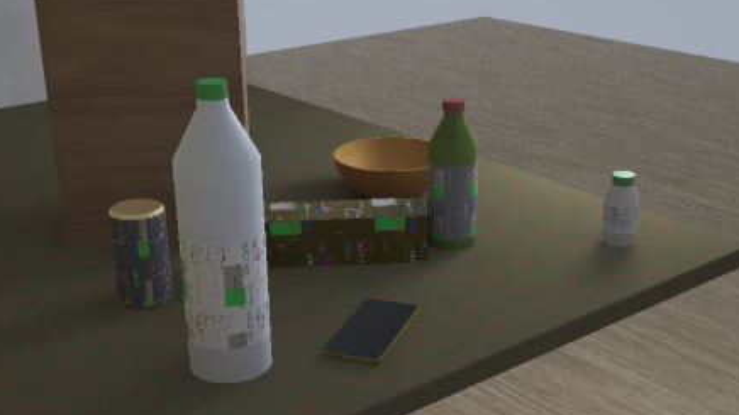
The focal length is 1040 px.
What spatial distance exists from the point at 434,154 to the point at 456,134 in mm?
40

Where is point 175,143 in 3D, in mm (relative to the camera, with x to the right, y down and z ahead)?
(-262, -87, 1417)

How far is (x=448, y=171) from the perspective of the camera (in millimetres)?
1387

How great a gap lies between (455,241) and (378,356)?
33.5cm

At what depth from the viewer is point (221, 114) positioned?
1.020 m

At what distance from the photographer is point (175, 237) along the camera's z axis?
57.58 inches

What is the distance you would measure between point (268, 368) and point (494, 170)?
751 mm

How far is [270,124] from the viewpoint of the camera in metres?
2.043

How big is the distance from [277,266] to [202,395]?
0.334 metres

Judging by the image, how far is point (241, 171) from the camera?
1.021 m

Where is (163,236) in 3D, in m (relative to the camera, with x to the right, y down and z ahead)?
(-0.246, 0.035, 1.249)

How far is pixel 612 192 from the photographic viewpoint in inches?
55.86

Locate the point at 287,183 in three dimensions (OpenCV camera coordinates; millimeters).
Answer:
(-134, -38, 1702)

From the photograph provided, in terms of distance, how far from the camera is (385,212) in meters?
1.379

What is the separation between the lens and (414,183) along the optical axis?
5.163ft

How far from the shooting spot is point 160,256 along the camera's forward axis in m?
1.248
